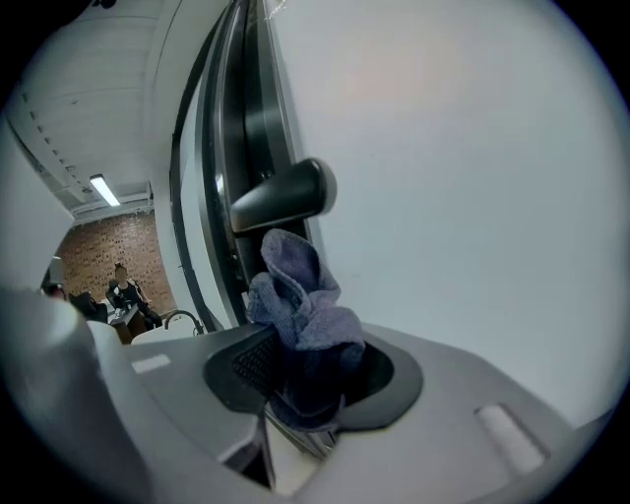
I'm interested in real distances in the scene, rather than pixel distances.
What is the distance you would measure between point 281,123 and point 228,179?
0.289 feet

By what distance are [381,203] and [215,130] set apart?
0.764ft

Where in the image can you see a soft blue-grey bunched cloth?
(301, 309)

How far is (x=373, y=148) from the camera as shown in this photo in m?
0.094

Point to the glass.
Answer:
(473, 177)

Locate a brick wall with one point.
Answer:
[118,250]

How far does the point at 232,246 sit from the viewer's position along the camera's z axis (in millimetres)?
157

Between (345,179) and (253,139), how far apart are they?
0.410 ft

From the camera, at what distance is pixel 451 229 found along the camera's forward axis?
2.98 inches

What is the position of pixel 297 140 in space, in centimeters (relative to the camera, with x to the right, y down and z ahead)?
(-1.7, -10.6, 12.8)

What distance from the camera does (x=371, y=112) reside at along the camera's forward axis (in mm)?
86

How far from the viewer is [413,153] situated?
0.079m

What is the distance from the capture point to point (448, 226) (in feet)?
0.251

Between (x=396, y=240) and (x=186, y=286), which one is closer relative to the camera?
(x=396, y=240)

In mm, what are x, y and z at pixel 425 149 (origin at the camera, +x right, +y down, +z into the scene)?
(73, -65, 74)

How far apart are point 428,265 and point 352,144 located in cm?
10.7

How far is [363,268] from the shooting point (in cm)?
11.9

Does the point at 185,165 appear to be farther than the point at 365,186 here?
Yes

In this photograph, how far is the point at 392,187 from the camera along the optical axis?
0.308 feet

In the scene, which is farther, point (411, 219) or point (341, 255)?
point (341, 255)
